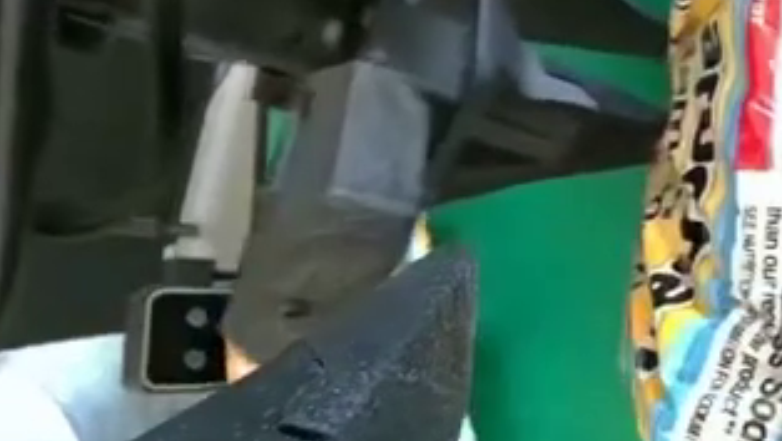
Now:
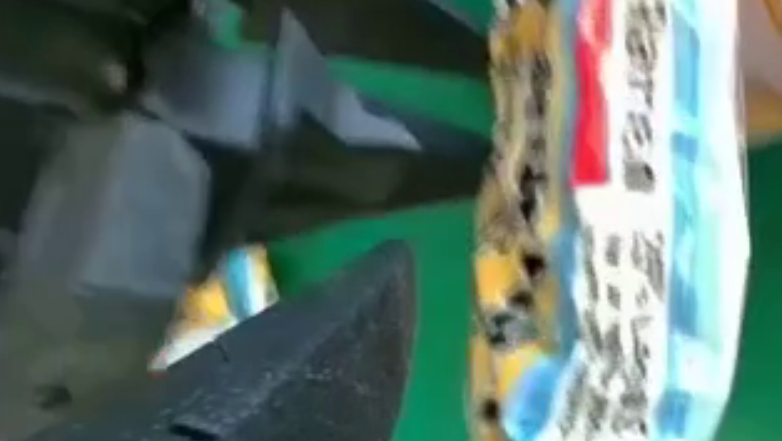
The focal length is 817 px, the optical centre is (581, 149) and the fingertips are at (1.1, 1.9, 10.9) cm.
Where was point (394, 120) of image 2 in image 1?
[577, 85]
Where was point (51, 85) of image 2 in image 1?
[278, 49]
